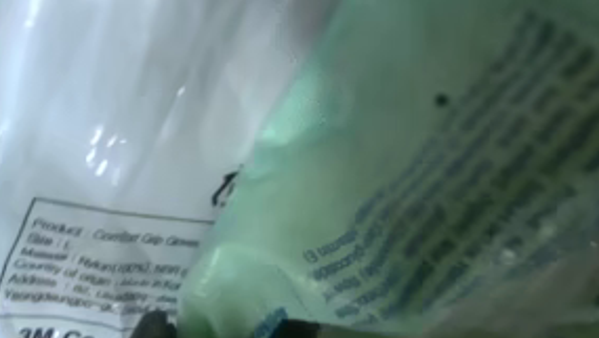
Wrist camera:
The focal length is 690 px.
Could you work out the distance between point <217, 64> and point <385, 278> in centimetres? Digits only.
4
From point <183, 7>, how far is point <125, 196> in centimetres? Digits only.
3
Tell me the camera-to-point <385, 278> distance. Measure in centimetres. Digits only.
11
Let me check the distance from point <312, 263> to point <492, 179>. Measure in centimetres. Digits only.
3
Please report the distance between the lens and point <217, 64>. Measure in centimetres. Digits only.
9
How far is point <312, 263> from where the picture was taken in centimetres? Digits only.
11
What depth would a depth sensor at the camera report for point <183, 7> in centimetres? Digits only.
9
